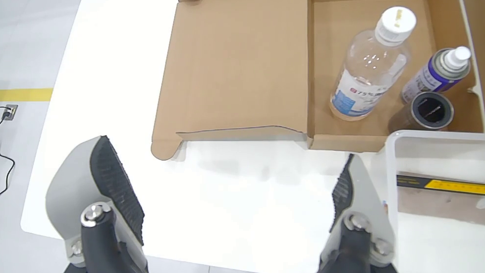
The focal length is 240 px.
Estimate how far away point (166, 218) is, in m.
0.39
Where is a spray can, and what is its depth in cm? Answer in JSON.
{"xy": [447, 66], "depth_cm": 26.4}
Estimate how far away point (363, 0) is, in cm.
41.3
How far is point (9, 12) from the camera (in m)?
1.91
